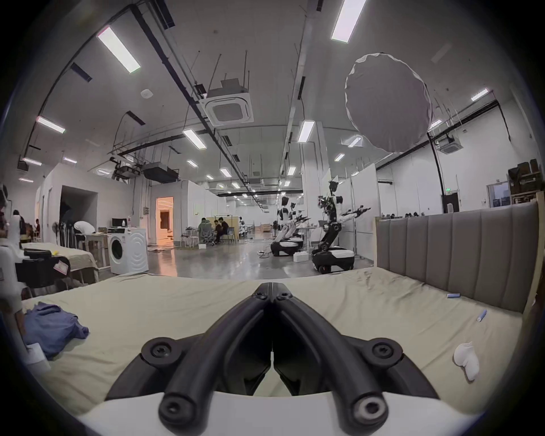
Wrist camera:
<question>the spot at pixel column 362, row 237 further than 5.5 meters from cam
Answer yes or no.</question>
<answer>no</answer>
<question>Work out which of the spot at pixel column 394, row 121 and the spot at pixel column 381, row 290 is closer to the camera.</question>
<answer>The spot at pixel column 381, row 290 is nearer the lens.</answer>
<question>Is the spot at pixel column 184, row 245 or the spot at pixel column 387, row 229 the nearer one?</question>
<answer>The spot at pixel column 387, row 229 is closest.</answer>
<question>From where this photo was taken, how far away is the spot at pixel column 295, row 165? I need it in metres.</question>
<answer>Maybe 7.56 meters.</answer>
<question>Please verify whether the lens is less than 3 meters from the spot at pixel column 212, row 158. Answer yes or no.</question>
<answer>no</answer>
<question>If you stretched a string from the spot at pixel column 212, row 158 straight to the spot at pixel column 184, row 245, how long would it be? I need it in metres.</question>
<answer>Roughly 4.36 meters in a straight line.</answer>
